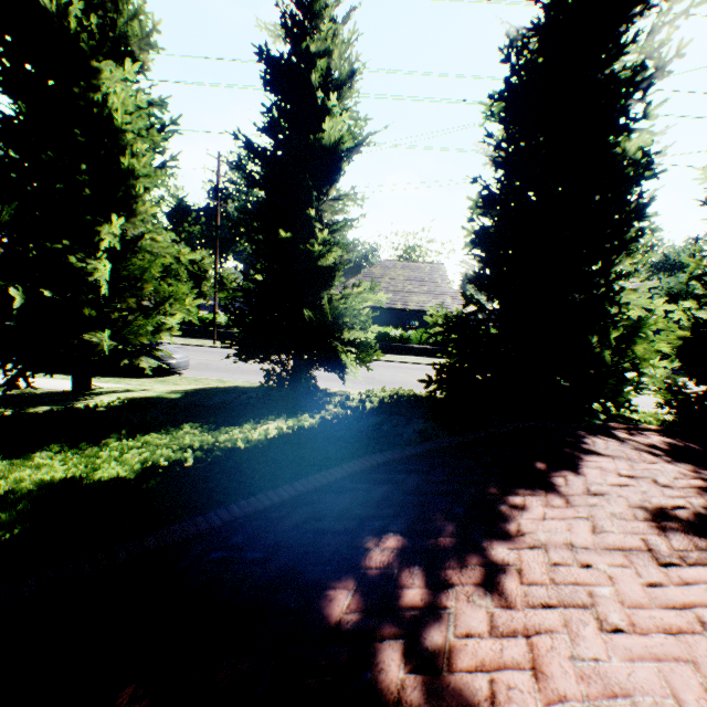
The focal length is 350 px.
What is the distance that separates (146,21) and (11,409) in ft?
28.0

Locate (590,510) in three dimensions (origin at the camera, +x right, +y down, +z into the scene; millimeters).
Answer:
(2112, 1403, 3150)

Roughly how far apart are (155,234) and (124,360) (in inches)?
126

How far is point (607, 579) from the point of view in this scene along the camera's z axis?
2309 millimetres

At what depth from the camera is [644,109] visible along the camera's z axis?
643 centimetres

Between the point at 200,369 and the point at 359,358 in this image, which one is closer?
the point at 359,358

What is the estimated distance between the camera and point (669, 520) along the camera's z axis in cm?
309

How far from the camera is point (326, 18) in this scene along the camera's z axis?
730 centimetres

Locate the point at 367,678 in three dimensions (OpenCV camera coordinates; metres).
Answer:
(0.06, 1.44, 1.57)

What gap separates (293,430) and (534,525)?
131 inches

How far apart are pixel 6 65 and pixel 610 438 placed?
1365 cm

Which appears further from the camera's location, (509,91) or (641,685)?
(509,91)

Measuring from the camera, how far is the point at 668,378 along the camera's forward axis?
9.84m

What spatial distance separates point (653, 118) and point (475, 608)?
846 cm

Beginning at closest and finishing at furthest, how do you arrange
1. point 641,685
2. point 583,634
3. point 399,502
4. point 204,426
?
point 641,685 < point 583,634 < point 399,502 < point 204,426

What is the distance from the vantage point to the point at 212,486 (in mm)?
3301

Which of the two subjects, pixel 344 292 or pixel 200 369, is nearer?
pixel 344 292

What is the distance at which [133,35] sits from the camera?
25.9 feet

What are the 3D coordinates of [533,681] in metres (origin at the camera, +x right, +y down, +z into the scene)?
(0.82, 1.50, 1.62)

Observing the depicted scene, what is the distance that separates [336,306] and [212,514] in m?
5.52

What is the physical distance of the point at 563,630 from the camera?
190 centimetres

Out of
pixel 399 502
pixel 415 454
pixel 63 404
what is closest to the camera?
pixel 399 502

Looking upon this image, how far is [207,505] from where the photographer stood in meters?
3.12
